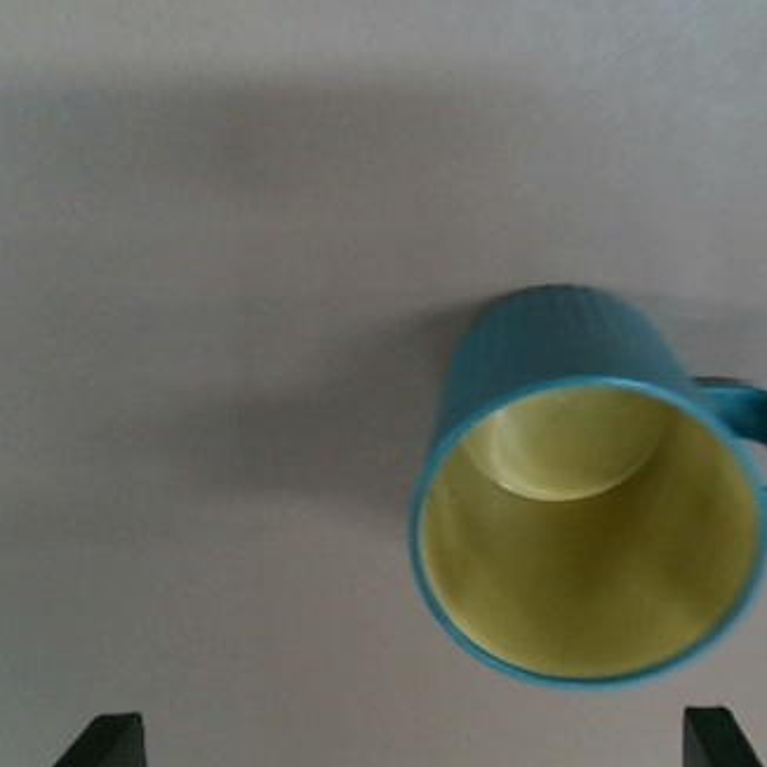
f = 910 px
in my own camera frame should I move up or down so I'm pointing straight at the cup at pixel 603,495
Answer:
Needs to go up.
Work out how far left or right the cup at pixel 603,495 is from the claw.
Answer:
Looks like 0.05 meters right.
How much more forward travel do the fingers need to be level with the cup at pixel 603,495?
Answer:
Roughly 0.14 meters ahead of the tips.
